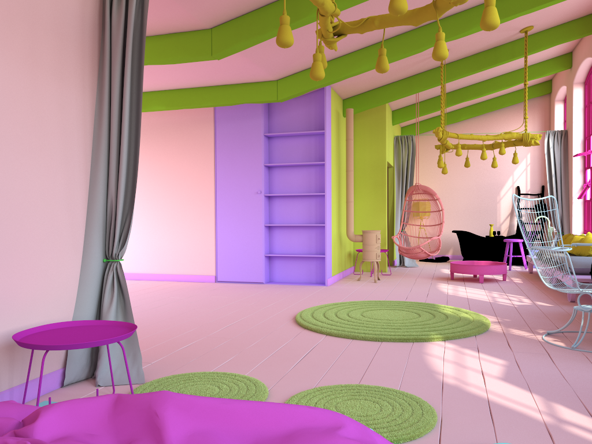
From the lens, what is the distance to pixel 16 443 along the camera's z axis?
1.31 metres

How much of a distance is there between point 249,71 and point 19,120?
4121mm

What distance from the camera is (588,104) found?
30.6 ft

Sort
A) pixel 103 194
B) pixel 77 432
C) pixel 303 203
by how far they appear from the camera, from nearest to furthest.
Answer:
pixel 77 432, pixel 103 194, pixel 303 203

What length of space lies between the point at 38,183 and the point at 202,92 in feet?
15.4

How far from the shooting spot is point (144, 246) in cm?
863

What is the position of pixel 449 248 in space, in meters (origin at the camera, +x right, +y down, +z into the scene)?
(3.72, 0.49, 12.44)

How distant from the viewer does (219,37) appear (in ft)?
16.7

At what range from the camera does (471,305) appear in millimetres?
5996

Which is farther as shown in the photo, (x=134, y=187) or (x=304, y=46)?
(x=304, y=46)

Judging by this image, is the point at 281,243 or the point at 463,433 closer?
the point at 463,433

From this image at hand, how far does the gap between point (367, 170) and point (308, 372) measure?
672cm

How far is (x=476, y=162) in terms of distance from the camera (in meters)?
12.2

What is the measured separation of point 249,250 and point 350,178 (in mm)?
2007

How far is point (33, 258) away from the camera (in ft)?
9.72

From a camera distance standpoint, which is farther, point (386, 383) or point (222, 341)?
point (222, 341)

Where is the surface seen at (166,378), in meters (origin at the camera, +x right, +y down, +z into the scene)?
(-0.82, 0.95, 3.22)

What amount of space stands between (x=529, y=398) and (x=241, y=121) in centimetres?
617

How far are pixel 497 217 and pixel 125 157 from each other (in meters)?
10.5

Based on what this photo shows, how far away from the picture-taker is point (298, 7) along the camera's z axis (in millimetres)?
4853

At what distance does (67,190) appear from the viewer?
10.6ft

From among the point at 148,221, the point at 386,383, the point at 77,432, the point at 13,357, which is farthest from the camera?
the point at 148,221

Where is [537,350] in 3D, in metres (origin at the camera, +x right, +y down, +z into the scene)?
(1.87, 0.95, 3.97)
